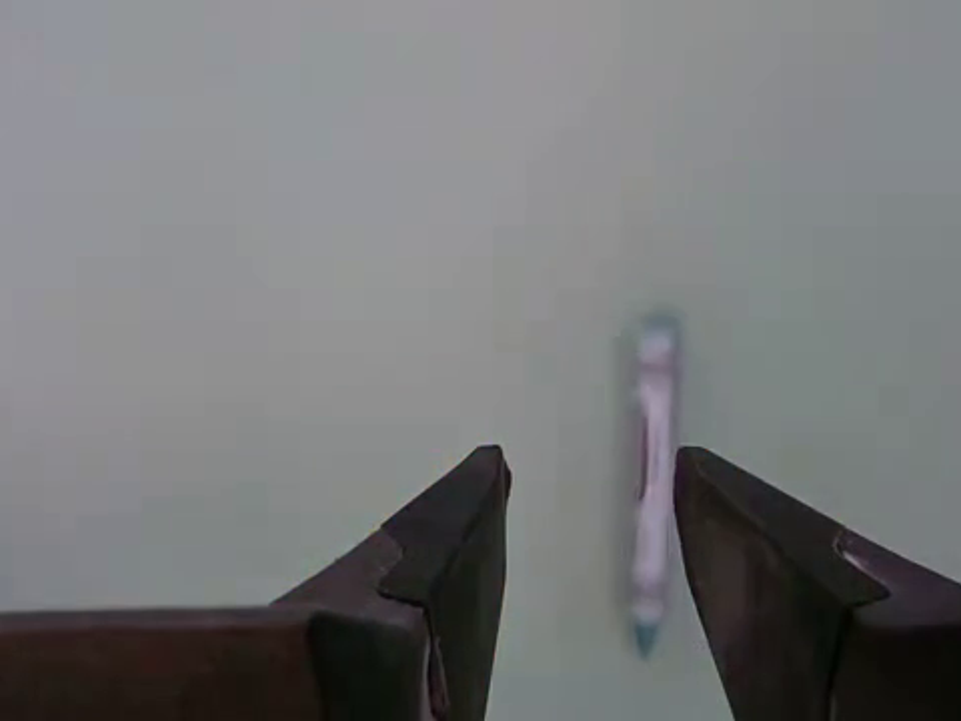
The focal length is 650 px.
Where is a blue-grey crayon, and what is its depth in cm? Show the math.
Pixel: (651, 481)
Opposite edges: (650, 652), (658, 315)
Apparent size = √((658 - 650)² + (652 - 315)²) = 337 px
Actual size ≈ 9.9 cm
Depth = focal length × actual size / apparent size = 650 × 9.9 / 337 = 19.1 cm
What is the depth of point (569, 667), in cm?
19.8
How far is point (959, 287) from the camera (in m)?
0.158
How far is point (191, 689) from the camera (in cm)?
3.6
